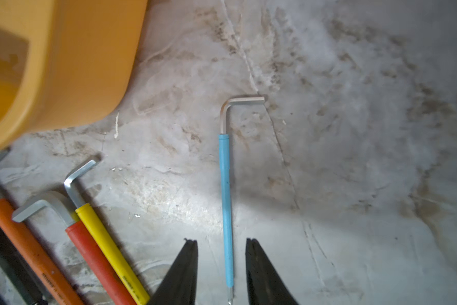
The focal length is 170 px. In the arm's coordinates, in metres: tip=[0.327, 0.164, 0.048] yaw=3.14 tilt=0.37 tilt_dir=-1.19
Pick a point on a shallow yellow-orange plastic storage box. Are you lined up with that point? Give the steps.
Shallow yellow-orange plastic storage box: at (59, 46)
Where the gripper would land: (229, 218)
Error right in the picture ≈ -0.054 m
Error up in the picture ≈ 0.088 m
Picture right, in the arm's axes = (cos(yaw), sin(yaw)) = (cos(3.14), sin(3.14)) = (-1.000, 0.002)
Picture up, in the arm's axes = (-sin(yaw), cos(yaw)) = (-0.002, -1.000)
Move = error right × picture right + error up × picture up = -0.054 × (-1.000, 0.002) + 0.088 × (-0.002, -1.000) = (0.054, -0.088) m
Goal = tip + move = (0.327, 0.164) + (0.054, -0.088) = (0.381, 0.076) m
Length of the move = √(0.054² + (-0.088)²) = 0.103 m
Lined up (within 0.02 m)? 0.103 ≥ 0.02, so no
